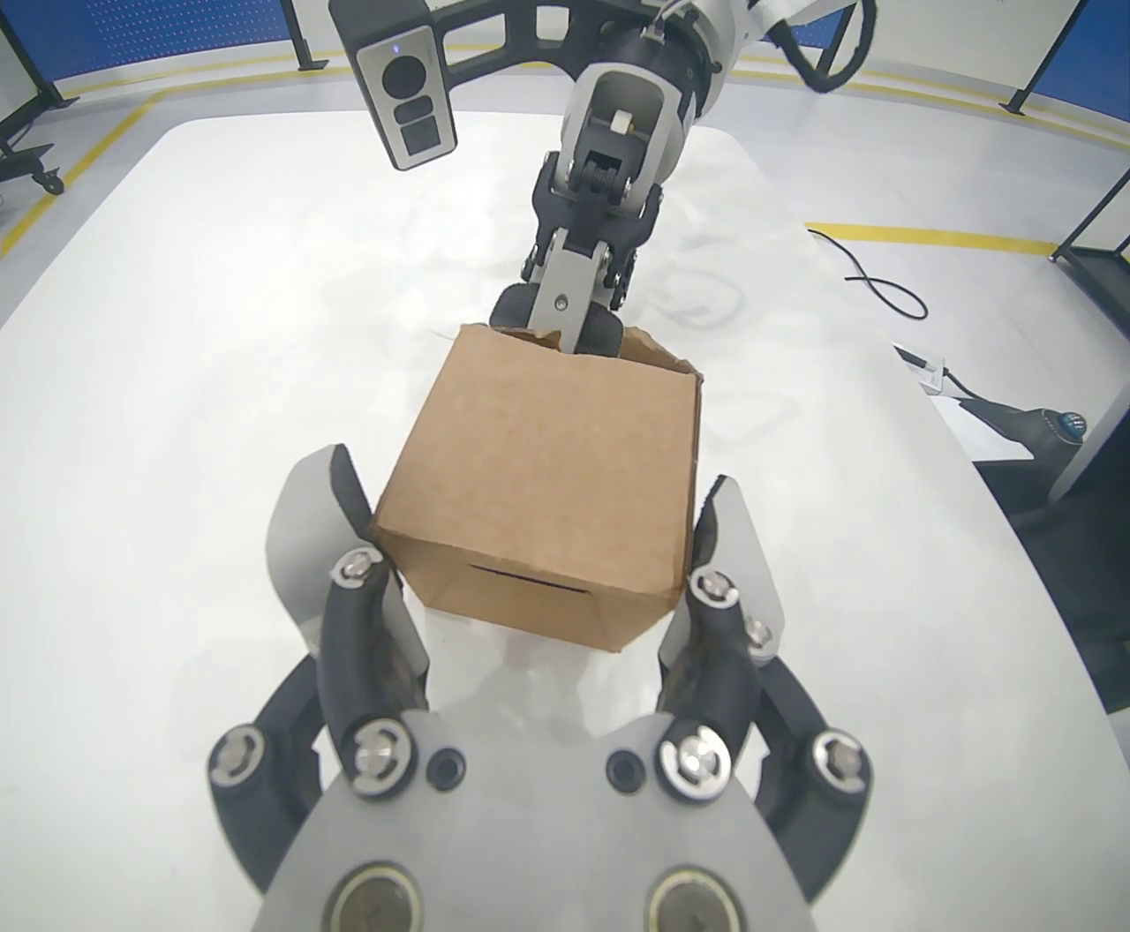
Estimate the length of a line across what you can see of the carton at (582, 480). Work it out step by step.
Physical span ≈ 7.7 cm
Endpoints: (408, 438), (693, 508)
Apparent span = sqrt((693 - 408)^2 + (508 - 438)^2) = 293 px
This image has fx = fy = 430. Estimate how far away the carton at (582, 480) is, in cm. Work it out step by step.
Depth = focal length * physical span / apparent span = 430 * 7.7 / 293 = 11.3 cm
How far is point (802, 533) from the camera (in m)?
0.202
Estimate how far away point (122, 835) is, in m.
0.125
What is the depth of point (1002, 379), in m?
1.100
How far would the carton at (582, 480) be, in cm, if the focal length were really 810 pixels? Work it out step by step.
Depth = focal length * physical span / apparent span = 810 * 7.7 / 293 = 21.3 cm
